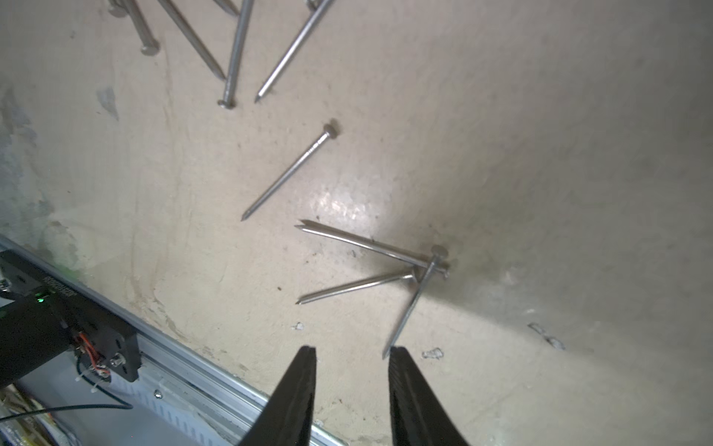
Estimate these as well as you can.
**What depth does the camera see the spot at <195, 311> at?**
approx. 19.2 centimetres

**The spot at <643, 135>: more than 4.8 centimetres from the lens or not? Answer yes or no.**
yes

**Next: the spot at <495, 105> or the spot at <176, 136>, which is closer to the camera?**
the spot at <495, 105>

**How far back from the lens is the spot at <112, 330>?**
approx. 23.1 centimetres

